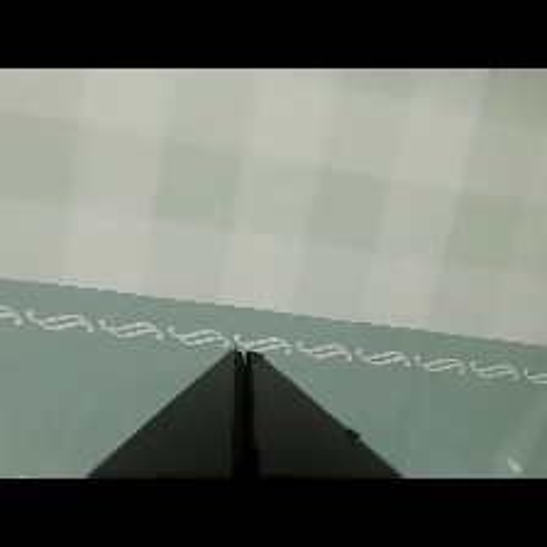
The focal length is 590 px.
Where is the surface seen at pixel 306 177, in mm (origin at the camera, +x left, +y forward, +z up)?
(-26, 293, 53)

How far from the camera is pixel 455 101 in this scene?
29.5cm

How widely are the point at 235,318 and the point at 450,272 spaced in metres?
0.12

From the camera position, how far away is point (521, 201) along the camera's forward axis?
0.31 m

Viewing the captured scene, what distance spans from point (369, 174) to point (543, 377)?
0.531 feet

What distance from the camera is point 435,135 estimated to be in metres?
0.30

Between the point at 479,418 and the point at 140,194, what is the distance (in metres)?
0.23

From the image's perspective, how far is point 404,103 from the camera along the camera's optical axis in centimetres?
29.1

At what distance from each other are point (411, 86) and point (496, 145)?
56 mm

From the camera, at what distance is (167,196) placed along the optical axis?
0.28 m

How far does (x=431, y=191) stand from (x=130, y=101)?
0.16 meters

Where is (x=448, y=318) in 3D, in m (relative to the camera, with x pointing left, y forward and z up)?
(-0.106, 0.324, -0.020)

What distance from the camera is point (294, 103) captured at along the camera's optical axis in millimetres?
283

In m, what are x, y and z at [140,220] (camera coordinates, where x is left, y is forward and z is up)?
(0.056, 0.286, 0.030)

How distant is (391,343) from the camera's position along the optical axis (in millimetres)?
322

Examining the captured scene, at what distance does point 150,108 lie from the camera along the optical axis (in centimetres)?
27.4

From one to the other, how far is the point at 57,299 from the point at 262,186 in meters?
0.12

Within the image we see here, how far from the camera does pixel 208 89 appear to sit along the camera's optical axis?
0.904 feet
